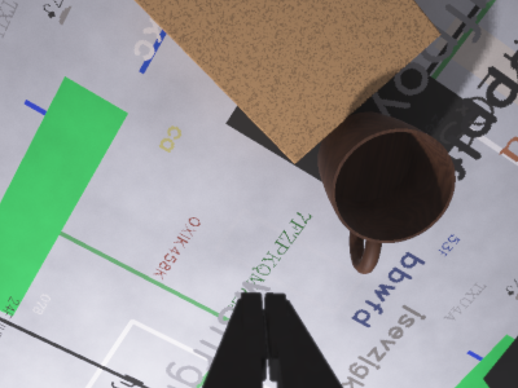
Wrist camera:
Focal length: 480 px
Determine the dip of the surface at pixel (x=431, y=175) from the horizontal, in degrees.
87 deg
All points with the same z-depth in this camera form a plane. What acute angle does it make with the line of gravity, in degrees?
67 deg
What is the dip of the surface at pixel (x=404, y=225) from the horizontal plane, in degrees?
89 deg
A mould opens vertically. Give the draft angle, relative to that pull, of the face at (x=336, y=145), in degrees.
3 deg
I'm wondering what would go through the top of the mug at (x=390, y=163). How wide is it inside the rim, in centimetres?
6.7cm
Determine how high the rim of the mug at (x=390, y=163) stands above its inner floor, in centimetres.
5.4cm
